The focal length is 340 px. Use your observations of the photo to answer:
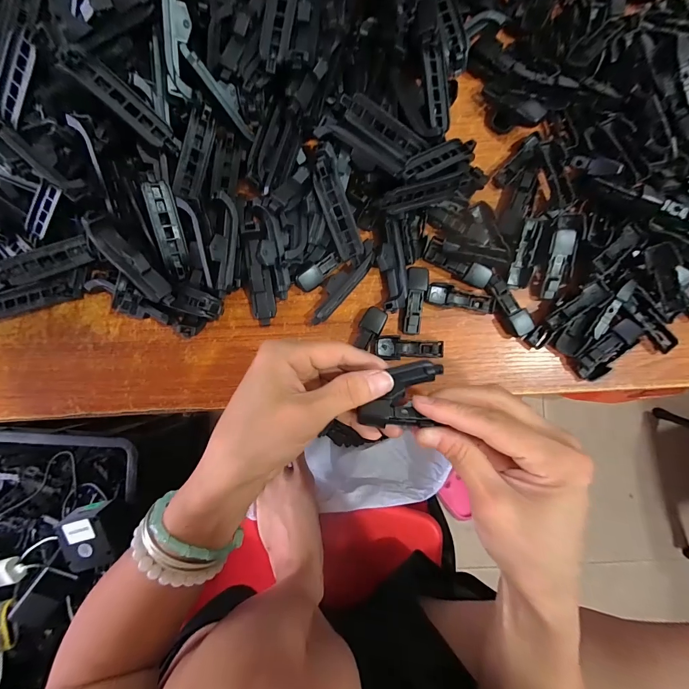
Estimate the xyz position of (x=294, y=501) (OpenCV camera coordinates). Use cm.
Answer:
(-6.5, 20.1, 43.6)

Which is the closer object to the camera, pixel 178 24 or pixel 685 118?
pixel 178 24

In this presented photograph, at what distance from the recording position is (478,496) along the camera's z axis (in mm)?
182

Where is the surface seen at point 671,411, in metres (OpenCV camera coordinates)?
(0.767, 0.157, 0.815)

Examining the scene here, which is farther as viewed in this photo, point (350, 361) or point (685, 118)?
point (685, 118)

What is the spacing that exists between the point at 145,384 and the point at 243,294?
0.104 metres

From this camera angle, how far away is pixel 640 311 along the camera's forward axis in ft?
0.870

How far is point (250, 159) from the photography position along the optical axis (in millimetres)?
254

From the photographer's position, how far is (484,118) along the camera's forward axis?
0.276 metres

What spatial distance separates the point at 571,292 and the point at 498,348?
0.220 feet

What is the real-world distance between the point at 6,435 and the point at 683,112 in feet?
2.996

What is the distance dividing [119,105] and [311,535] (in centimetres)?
45.9

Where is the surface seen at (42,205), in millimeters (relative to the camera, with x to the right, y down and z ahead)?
(-215, -99, 236)

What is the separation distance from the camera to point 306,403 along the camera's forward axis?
0.582ft

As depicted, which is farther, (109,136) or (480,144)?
(480,144)

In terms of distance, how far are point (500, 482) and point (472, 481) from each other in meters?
0.014

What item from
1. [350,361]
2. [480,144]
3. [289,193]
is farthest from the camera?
[480,144]

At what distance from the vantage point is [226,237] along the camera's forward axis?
24.9 cm

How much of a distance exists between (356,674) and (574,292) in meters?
0.311

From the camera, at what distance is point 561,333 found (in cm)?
26.0

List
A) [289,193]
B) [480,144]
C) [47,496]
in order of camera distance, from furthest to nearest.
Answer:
1. [47,496]
2. [480,144]
3. [289,193]

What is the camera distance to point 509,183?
0.270 metres

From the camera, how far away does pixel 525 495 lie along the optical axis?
0.173 metres
